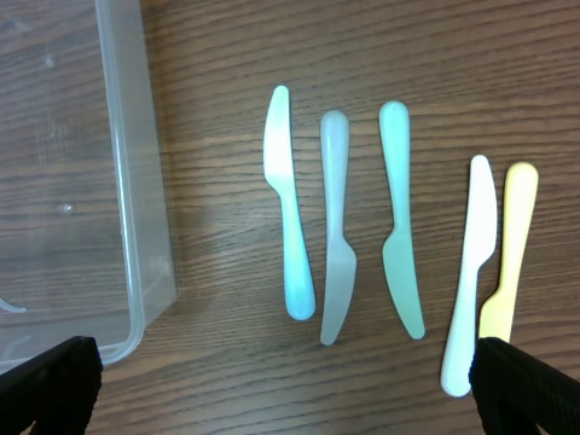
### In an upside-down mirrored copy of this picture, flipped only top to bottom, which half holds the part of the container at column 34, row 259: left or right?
left

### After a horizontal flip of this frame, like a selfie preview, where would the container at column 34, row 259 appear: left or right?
right

